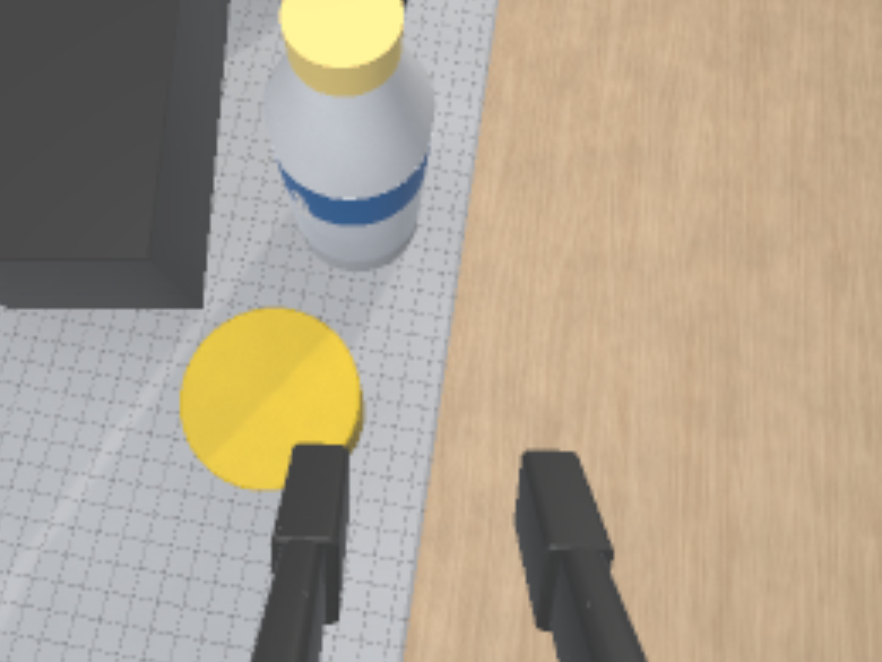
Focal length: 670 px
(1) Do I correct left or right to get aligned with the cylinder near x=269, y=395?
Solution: left
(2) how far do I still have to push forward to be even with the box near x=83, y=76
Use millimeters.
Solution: roughly 135 millimeters
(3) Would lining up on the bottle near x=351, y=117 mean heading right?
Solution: no
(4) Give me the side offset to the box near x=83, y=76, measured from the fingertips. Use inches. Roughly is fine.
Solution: 5 inches left
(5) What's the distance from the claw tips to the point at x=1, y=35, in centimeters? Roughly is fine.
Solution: roughly 22 centimeters
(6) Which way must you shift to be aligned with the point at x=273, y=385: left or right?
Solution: left
